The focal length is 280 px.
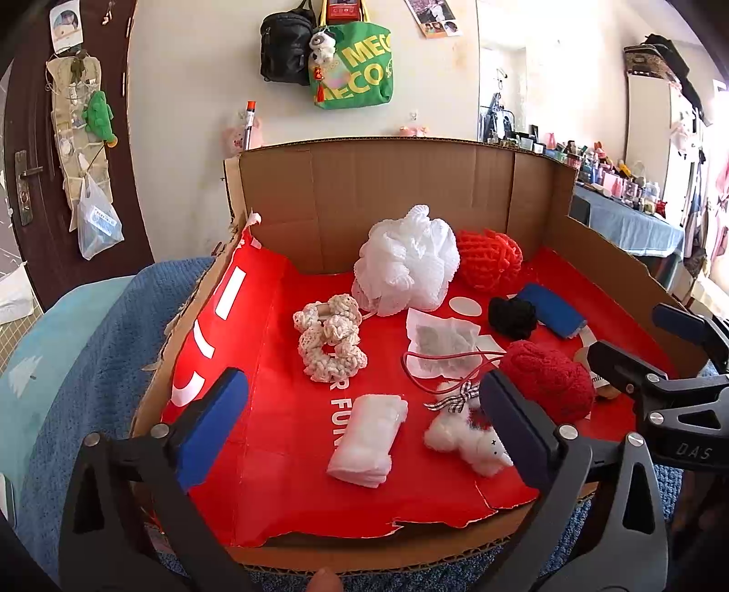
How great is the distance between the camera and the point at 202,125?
0.961 meters

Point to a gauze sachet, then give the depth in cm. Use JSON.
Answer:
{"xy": [439, 341], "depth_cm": 19.0}

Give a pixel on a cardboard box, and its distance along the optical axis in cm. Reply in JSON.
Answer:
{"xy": [364, 191], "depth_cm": 25.5}

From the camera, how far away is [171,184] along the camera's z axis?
3.549 ft

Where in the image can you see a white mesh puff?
(408, 268)

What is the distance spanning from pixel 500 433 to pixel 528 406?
16 mm

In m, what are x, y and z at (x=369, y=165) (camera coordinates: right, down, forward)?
(0.008, -0.116, 0.242)

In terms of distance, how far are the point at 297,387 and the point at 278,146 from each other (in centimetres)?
20.3

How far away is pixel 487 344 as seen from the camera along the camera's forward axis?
7.80 inches

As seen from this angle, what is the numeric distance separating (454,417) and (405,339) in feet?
0.271

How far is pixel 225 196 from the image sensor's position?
116.4 centimetres

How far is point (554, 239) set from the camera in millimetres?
284

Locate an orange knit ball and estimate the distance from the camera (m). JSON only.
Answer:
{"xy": [490, 259], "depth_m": 0.235}

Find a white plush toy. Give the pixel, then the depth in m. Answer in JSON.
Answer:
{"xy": [459, 436], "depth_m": 0.123}

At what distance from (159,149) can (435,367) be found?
1.496 m

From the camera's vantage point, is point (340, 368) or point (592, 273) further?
point (592, 273)

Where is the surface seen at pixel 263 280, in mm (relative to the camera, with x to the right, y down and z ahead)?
(-85, -9, 232)

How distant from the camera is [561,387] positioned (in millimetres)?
129

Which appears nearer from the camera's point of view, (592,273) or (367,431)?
(367,431)

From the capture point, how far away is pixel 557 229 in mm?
276

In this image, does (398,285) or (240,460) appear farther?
(398,285)

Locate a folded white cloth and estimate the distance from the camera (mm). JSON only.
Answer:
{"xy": [367, 439], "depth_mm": 123}

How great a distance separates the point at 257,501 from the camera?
3.93 inches
